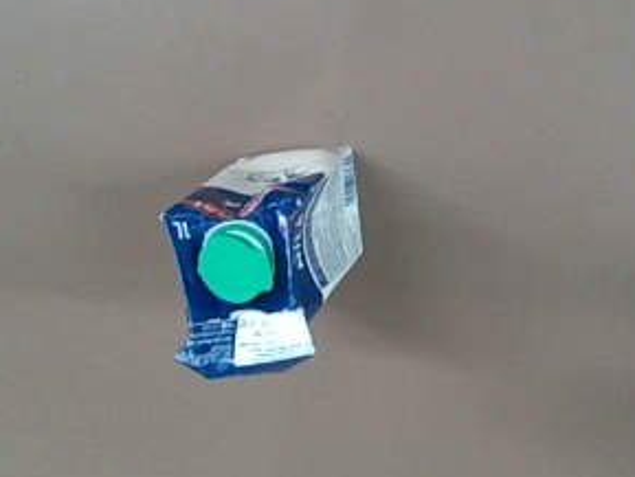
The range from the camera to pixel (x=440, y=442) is 0.58 metres.
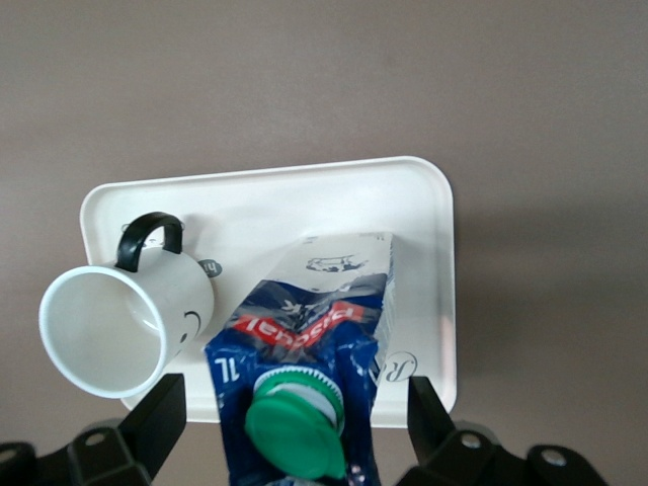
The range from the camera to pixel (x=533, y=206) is 0.29 metres.
